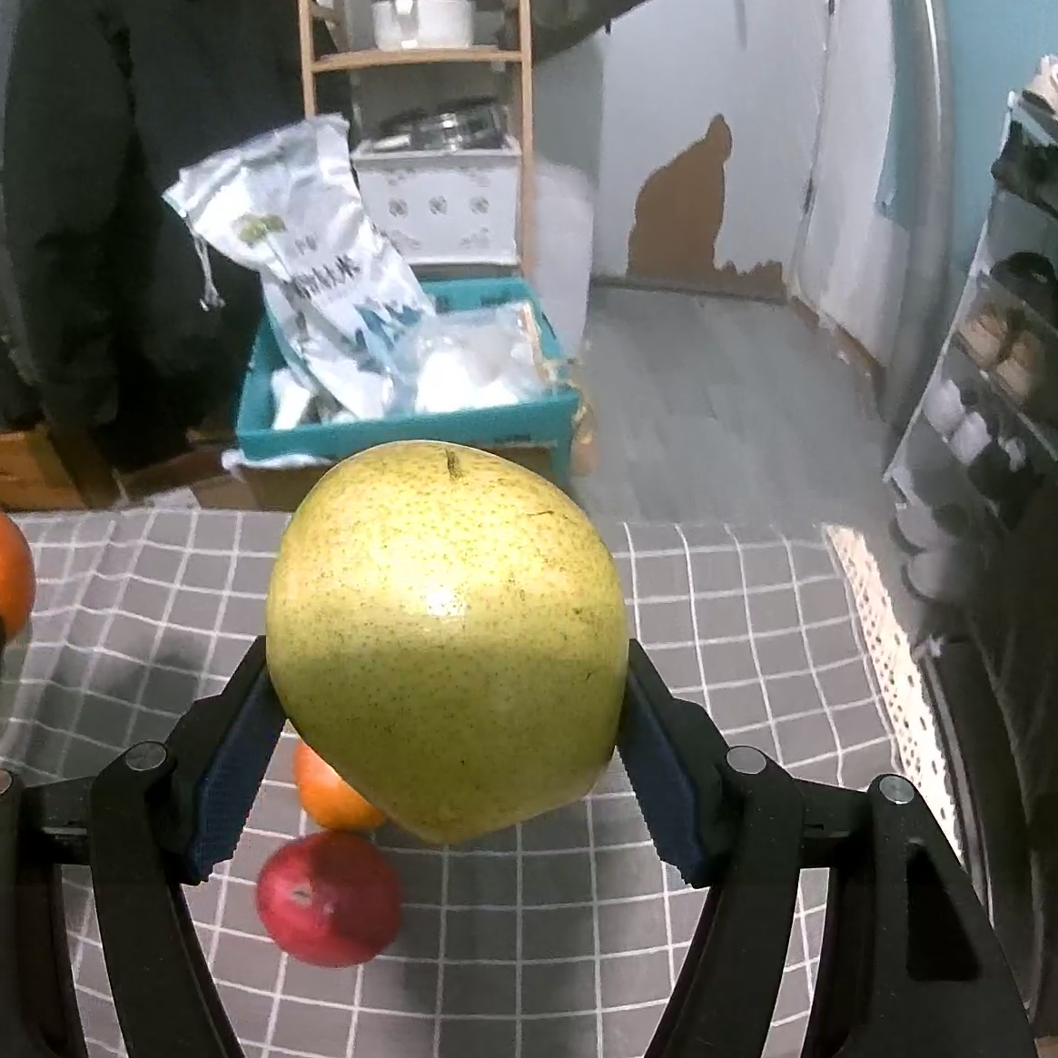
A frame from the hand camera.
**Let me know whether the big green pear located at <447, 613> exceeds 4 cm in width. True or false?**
True.

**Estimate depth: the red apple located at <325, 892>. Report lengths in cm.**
The camera is 19.8 cm from the red apple located at <325, 892>.

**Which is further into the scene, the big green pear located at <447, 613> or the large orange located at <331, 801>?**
Farther: the large orange

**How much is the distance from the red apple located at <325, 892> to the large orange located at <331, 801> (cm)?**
Around 4.7 cm.

